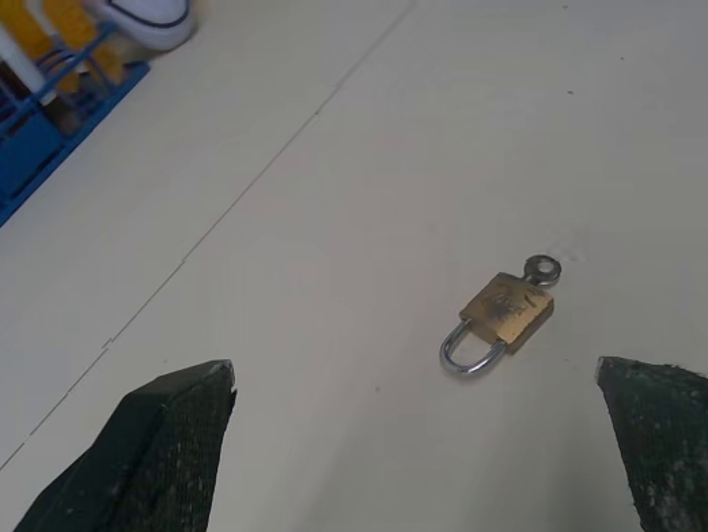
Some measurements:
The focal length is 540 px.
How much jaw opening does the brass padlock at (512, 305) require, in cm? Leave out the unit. 2.4
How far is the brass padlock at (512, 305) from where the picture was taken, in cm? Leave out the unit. 18.5
